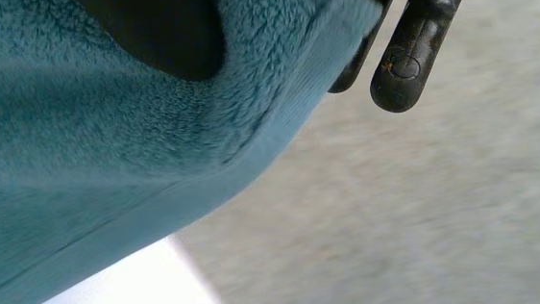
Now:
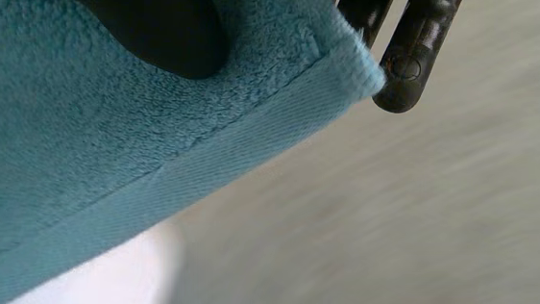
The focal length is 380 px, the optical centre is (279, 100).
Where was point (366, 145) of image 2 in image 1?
[400, 205]
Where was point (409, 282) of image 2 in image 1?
out of view
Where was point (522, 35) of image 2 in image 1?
[522, 89]
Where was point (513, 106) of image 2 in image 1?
[530, 153]
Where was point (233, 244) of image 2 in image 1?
out of view
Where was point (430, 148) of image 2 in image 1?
[461, 202]
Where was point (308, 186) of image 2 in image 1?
[351, 251]
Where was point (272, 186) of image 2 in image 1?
[316, 255]
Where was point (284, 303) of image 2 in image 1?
out of view
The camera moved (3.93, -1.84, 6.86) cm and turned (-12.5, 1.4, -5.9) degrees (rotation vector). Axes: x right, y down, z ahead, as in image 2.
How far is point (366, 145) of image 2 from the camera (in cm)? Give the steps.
Same point in image 1: (400, 205)
Lens distortion: small
Corrected for the turn = (400, 205) rotated by (12.5, -1.4, 5.9) degrees = (379, 130)
Shift in y = 130 - 145 = -15 px
Pixels from centre = 130 - 100 = 30 px
Depth = (focal length · move down - pixels from centre · move ahead) / shift = (380 · (-1.84) - 30 · 6.86) / (-15) = (-699.2 - 205.8) / (-15) = -905 / (-15) = 60.3 cm
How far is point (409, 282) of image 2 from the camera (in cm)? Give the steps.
Same point in image 1: out of view, so can't triangulate
Depth by eye ≈ 68.2 cm
